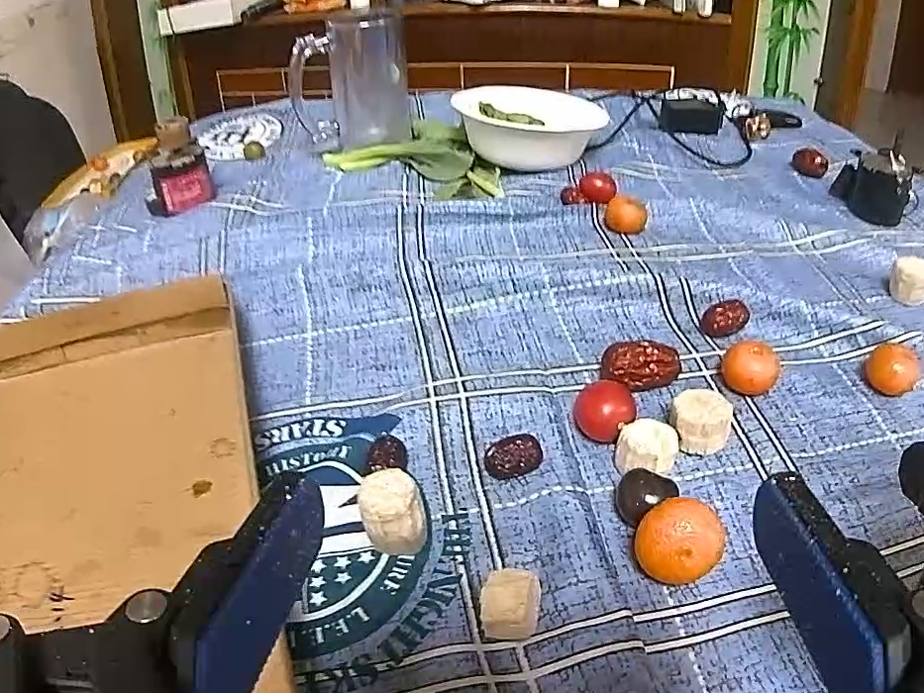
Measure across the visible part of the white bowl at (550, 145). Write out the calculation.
True span ≈ 12.2 cm
Opposite edges: (465, 129), (600, 129)
Apparent span = 600 − 465 = 135 px
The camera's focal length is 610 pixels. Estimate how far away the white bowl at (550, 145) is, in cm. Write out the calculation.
Distance from the camera = focal length × true span / apparent span = 610 × 12.2 / 135 = 55.1 cm
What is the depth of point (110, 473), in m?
0.248
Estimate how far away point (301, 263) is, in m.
0.409
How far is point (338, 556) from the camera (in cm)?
23.7
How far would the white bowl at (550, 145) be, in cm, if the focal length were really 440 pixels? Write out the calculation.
Distance from the camera = focal length × true span / apparent span = 440 × 12.2 / 135 = 39.8 cm
